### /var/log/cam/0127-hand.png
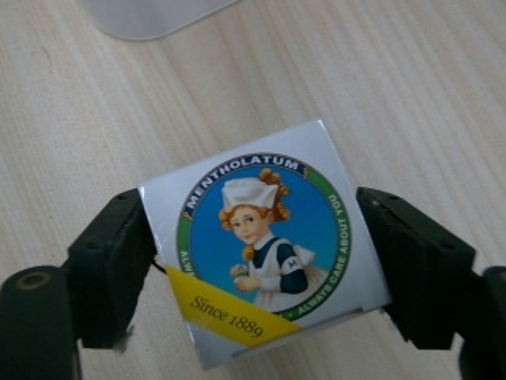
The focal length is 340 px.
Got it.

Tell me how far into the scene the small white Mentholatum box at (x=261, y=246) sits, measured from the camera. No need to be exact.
8 cm

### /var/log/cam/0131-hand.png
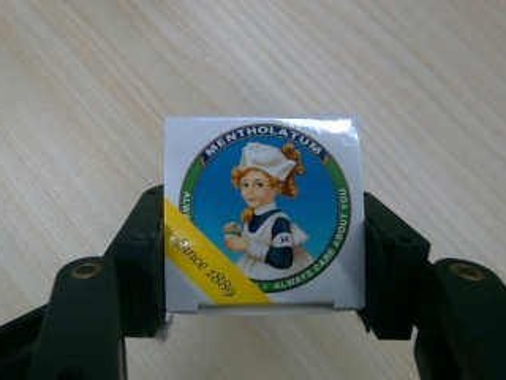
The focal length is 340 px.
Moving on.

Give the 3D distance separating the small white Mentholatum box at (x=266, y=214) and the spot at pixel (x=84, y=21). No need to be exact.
19 cm

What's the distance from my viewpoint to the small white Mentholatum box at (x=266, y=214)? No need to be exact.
8 cm

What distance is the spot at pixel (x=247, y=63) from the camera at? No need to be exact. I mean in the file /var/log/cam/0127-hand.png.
14 cm

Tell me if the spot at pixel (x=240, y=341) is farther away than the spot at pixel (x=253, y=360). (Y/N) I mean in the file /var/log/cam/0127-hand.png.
N

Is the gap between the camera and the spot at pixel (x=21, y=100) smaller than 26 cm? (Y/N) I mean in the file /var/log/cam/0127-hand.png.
Y

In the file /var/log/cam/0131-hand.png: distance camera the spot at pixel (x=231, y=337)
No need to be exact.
18 cm

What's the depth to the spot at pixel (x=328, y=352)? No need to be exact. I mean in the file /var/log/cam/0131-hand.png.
18 cm

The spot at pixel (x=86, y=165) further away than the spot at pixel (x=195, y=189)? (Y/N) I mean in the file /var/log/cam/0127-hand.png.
Y

